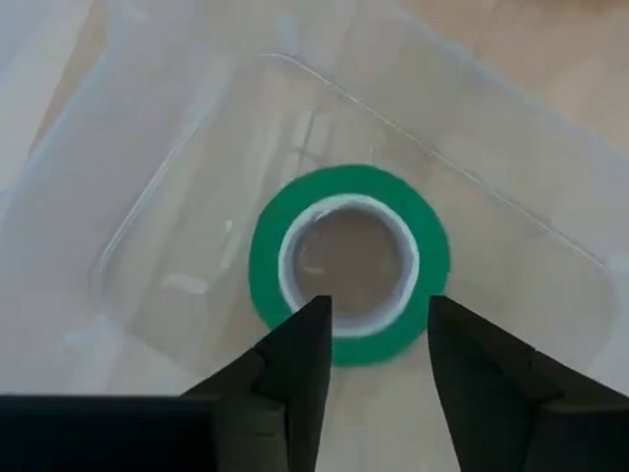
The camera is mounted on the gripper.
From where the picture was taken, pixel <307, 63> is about 6.3 inches away.
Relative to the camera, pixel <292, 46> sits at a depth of 6.3 inches.
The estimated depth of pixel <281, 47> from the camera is 6.3 inches.
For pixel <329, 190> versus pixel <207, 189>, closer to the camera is pixel <329, 190>.
